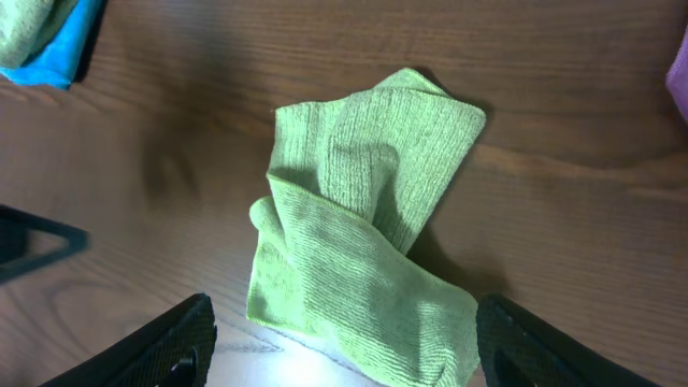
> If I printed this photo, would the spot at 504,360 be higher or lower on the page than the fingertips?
lower
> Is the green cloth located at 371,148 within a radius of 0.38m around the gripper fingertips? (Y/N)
Y
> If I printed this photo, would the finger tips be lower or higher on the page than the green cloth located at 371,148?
lower
